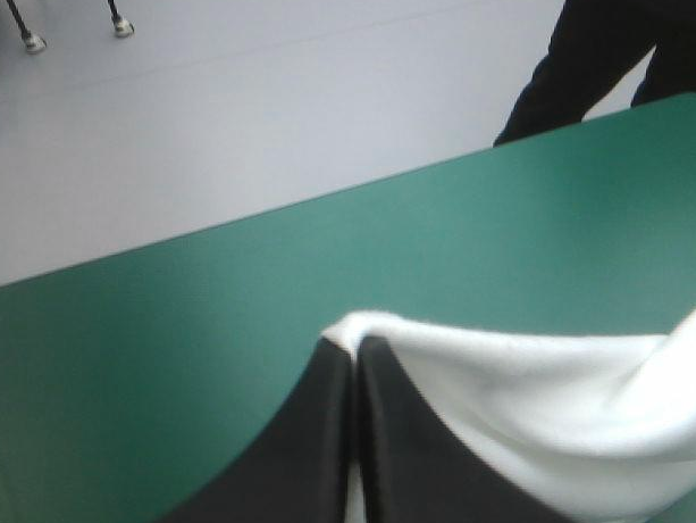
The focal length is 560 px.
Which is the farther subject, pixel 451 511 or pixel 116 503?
pixel 116 503

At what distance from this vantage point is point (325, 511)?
63 millimetres

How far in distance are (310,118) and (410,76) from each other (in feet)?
1.52

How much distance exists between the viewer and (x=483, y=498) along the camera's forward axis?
0.213ft

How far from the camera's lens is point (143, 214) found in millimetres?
1759

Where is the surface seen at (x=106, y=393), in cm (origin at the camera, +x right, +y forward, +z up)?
(-23.6, 56.2, -12.9)

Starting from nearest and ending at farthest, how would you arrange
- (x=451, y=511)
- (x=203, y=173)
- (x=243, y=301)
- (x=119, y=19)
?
(x=451, y=511)
(x=243, y=301)
(x=203, y=173)
(x=119, y=19)

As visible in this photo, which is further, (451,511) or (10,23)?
(10,23)

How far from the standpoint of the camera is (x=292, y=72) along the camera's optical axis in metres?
2.20

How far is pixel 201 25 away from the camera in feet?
7.90

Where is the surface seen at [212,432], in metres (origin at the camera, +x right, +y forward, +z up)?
(-0.126, 0.538, -0.159)

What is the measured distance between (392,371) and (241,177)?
180.0 centimetres

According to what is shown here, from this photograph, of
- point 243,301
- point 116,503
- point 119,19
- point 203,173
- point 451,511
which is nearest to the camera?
point 451,511

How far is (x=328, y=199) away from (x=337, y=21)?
1963 mm

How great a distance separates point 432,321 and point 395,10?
2228 mm

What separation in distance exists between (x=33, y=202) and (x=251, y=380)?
1.55 meters

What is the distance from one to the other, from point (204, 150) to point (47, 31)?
1.10 m

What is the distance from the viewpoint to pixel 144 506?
49.9 centimetres

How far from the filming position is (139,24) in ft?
7.94

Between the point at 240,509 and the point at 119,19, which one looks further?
the point at 119,19

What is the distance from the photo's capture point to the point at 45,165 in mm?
1893

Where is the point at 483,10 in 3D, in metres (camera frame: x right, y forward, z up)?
(0.610, 2.490, 1.133)

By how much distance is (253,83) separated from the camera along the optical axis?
7.066 feet
